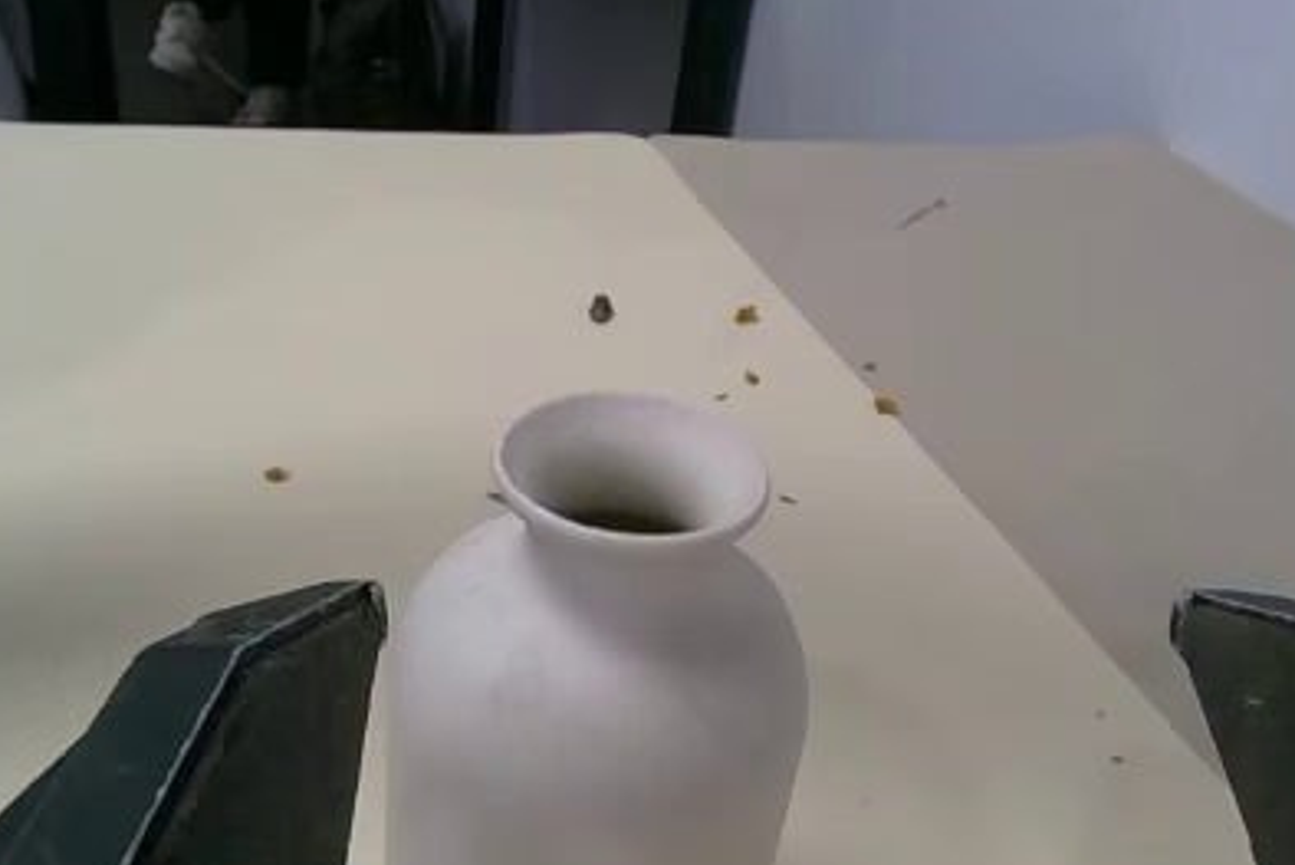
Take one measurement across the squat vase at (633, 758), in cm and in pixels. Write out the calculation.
Real size ≈ 7.4 cm
Opposite edges: (389, 758), (800, 758)
Size in pixels = 800 - 389 = 411 px
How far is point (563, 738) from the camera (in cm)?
20.9
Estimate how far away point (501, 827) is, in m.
0.216
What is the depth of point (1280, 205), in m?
0.782
